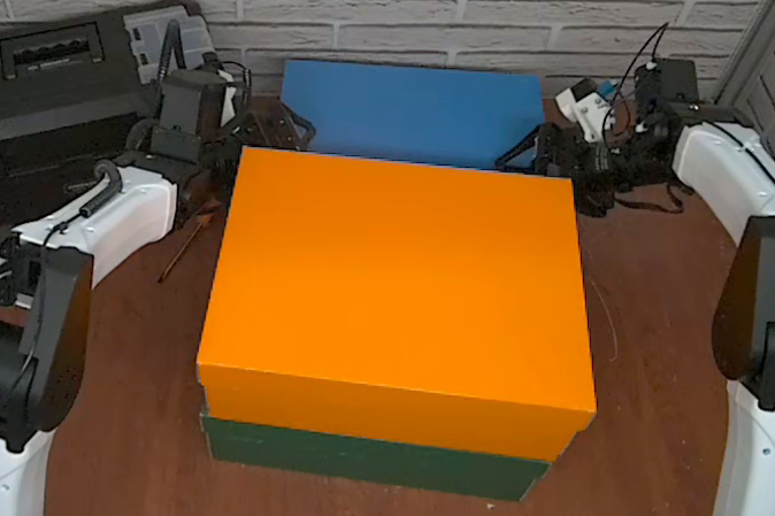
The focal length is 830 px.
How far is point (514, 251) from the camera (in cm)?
78.2
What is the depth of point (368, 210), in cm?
81.3
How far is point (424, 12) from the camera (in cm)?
116.6
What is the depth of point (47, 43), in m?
1.047
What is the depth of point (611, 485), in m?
0.902
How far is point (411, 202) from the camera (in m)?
0.818
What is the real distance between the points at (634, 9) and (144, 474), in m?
0.880
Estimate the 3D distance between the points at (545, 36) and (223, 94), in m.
0.573
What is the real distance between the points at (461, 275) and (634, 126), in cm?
24.3
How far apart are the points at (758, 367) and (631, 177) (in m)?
0.318
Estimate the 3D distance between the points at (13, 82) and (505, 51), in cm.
68.1
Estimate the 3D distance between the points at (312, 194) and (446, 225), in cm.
13.4
